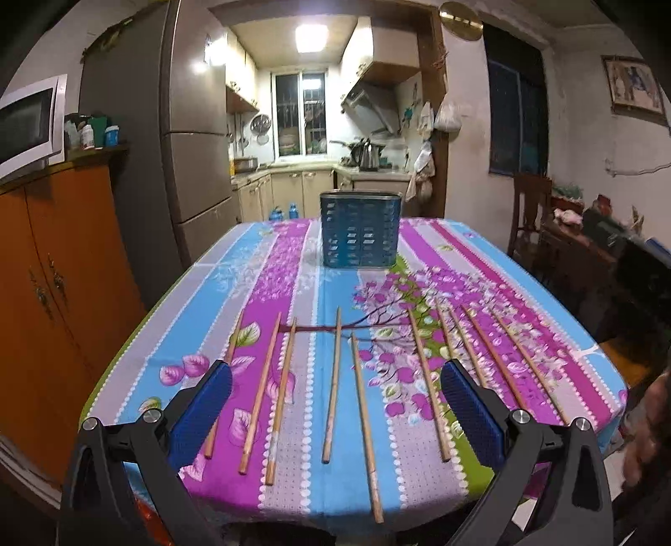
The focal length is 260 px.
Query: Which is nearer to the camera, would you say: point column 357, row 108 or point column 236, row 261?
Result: Point column 236, row 261.
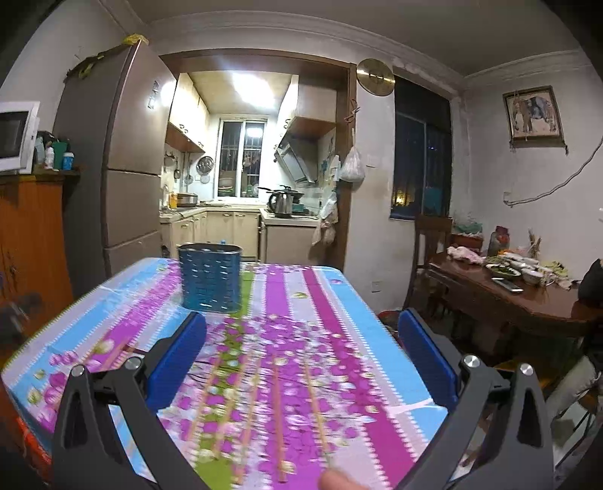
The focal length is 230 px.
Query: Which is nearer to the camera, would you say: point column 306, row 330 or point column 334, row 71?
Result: Point column 306, row 330.
